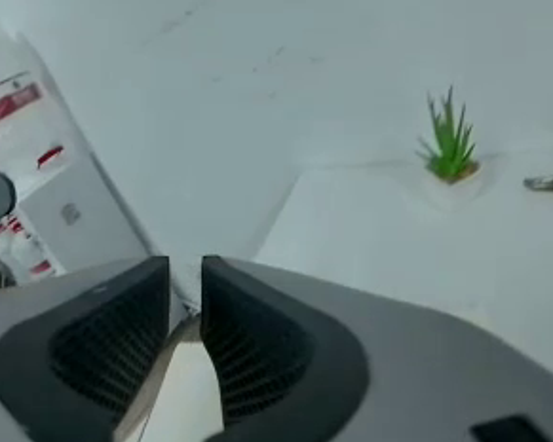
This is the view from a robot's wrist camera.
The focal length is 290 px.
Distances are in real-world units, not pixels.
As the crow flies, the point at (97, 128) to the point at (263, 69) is 56 centimetres.
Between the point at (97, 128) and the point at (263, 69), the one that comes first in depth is the point at (263, 69).
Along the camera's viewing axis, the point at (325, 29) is 32 centimetres out.
